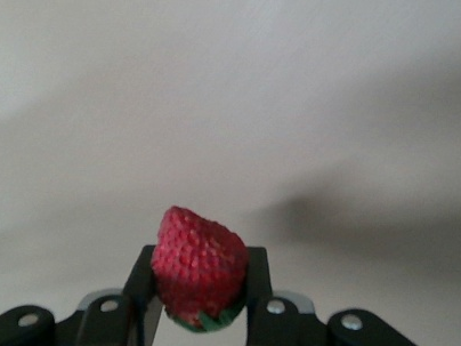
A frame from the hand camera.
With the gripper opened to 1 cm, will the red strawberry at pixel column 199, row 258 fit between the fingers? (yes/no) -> No.
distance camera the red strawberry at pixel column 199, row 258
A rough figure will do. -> The distance from the camera to the red strawberry at pixel column 199, row 258 is 5 in.
